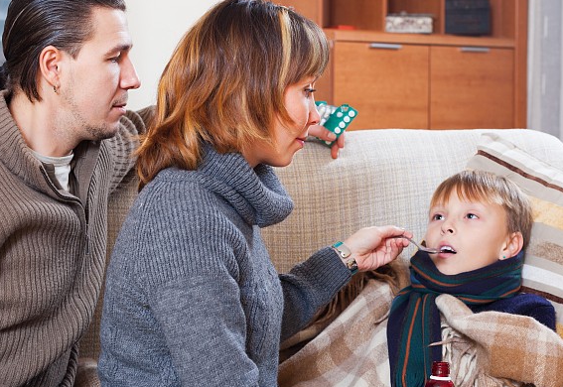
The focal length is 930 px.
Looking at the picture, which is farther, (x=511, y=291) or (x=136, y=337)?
(x=511, y=291)

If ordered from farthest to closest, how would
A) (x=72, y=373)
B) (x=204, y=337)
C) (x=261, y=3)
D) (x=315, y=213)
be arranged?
(x=315, y=213), (x=72, y=373), (x=261, y=3), (x=204, y=337)

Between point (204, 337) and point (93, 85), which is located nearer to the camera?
point (204, 337)

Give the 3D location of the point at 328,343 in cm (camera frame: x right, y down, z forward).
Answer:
(9, 28, 175)

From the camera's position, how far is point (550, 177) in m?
1.91

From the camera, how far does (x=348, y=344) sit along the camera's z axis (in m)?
1.75

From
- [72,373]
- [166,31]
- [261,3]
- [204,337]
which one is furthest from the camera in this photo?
[166,31]

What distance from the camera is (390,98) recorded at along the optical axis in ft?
12.3

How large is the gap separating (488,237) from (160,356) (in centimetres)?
74

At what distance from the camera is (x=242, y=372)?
1.17 m

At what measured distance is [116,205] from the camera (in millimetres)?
1806

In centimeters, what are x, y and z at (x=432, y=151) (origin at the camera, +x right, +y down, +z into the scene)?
(33, -9, 203)

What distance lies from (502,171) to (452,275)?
12.5 inches

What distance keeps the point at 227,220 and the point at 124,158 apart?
0.56 metres

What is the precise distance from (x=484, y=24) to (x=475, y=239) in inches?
94.9

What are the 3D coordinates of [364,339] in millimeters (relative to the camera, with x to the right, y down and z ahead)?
(158, 277, 1758)

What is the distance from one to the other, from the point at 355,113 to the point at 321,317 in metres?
0.44

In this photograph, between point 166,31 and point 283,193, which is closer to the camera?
point 283,193

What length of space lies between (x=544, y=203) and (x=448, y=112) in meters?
2.03

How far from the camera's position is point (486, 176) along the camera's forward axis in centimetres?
180

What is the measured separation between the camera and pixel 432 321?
1669mm

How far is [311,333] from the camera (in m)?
1.81

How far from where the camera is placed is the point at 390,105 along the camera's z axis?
375cm
